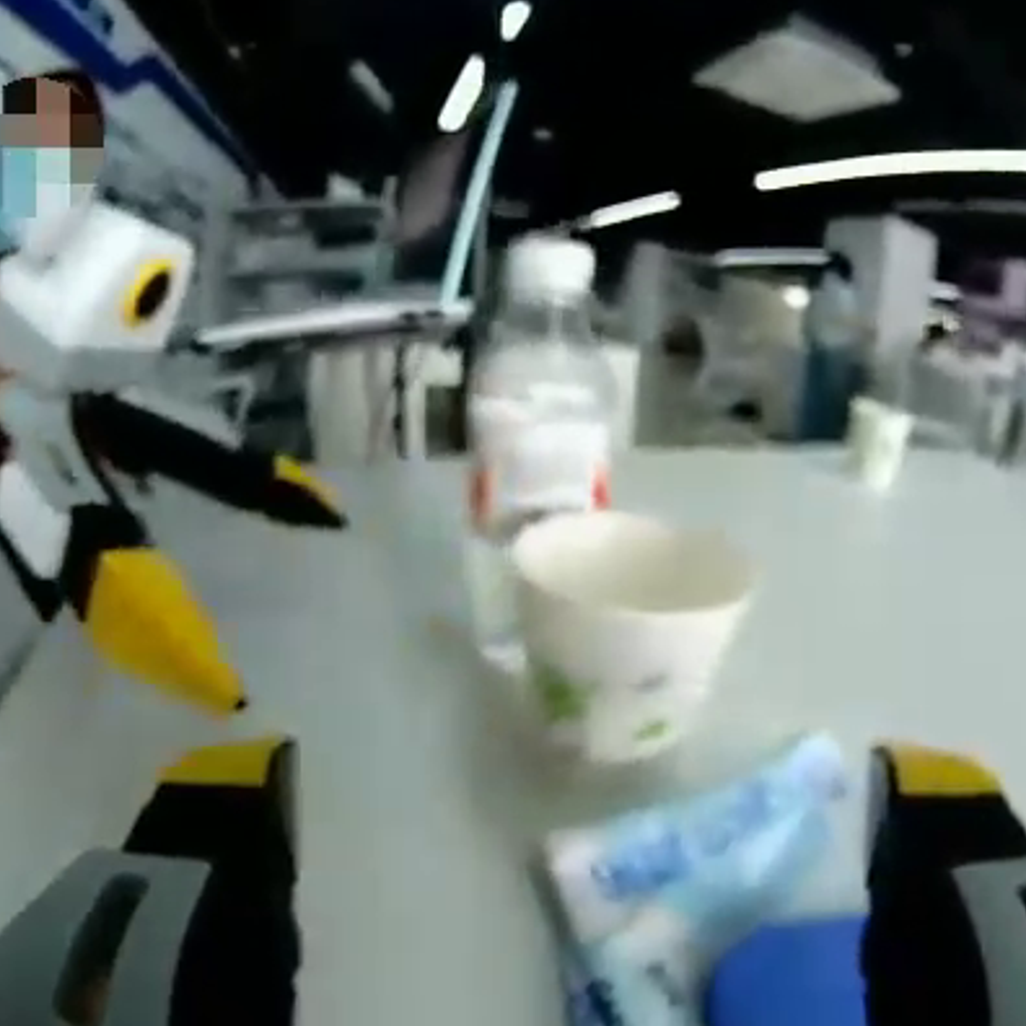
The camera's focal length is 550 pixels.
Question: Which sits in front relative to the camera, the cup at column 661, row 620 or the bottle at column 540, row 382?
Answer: It looks like the cup is nearer.

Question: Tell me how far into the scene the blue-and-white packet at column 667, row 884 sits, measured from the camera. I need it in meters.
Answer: I'd say 0.127 meters.

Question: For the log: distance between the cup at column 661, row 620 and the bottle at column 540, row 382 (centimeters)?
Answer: 9.8 centimeters

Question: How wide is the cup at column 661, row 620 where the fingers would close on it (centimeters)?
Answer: Somewhere near 6.4 centimeters.

